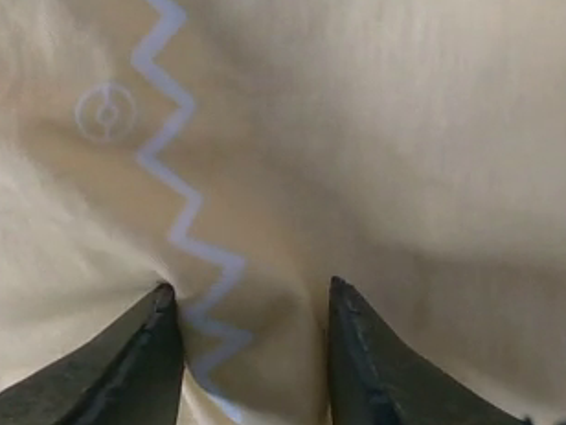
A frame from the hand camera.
Please tell me whether the striped fabric at (451,46) or the spot at (184,324) is farther from the camera.
the spot at (184,324)
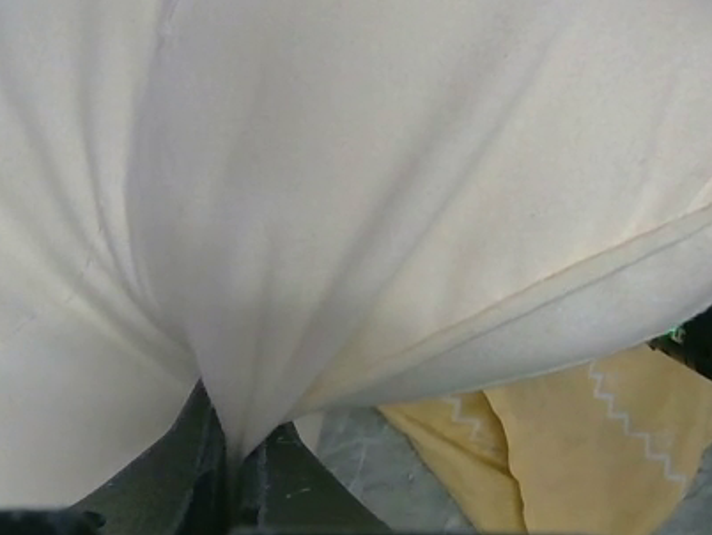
Please tell me whether the pillowcase at (595,452) or the pillow at (245,149) is farther from the camera.
the pillowcase
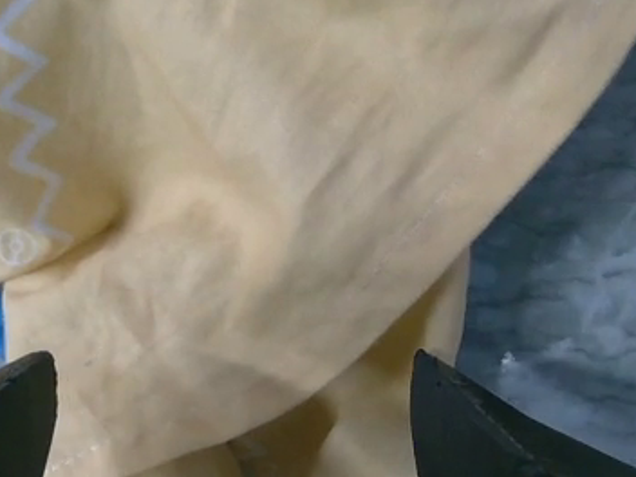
Please tell me whether the spot at (351,67) or the loose yellow hem at (259,472) is farther from the camera.
the loose yellow hem at (259,472)
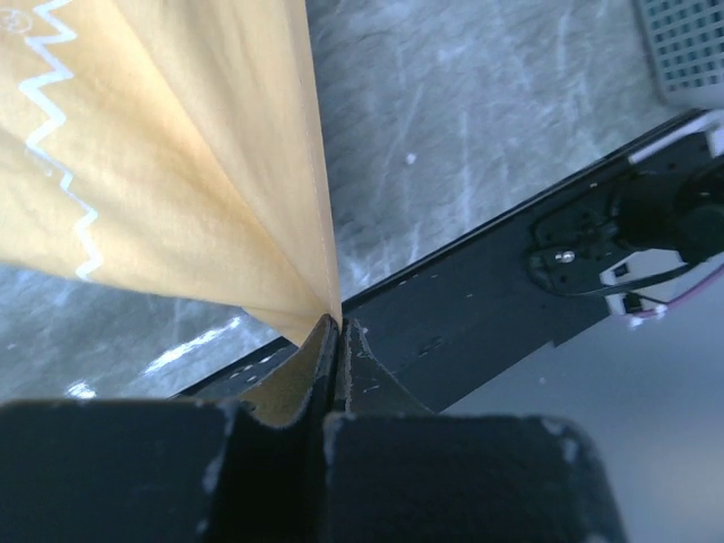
Please tell me whether the yellow cloth at (170,147) or the spot at (576,148) is farther from the camera.
the spot at (576,148)
